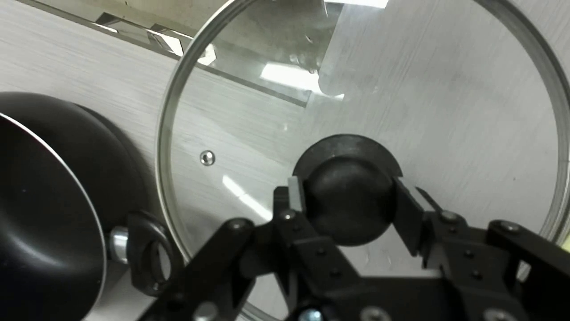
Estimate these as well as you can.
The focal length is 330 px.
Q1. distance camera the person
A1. I can't see the person here.

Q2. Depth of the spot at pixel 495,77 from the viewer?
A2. It's 0.319 m away.

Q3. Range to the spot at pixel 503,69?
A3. Somewhere near 0.318 m.

